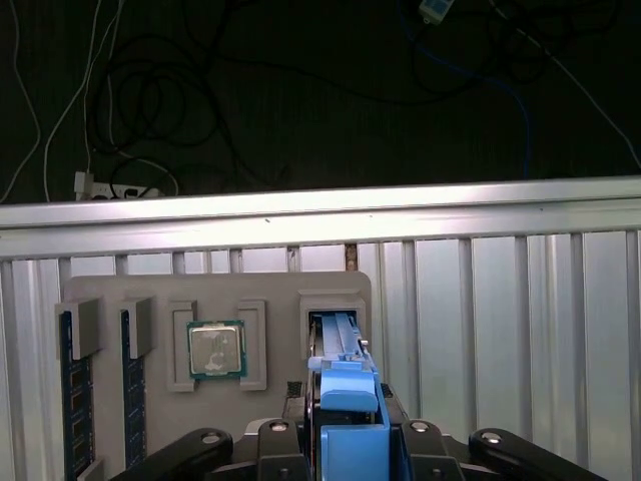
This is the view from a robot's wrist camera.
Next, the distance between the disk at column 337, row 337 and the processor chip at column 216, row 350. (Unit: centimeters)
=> 10.4 centimeters
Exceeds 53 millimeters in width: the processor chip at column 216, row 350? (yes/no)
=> no
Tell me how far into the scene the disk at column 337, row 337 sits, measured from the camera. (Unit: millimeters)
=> 189 millimeters
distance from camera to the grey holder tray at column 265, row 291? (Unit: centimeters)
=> 26.7 centimeters
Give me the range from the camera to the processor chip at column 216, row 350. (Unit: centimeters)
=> 25.6 centimeters
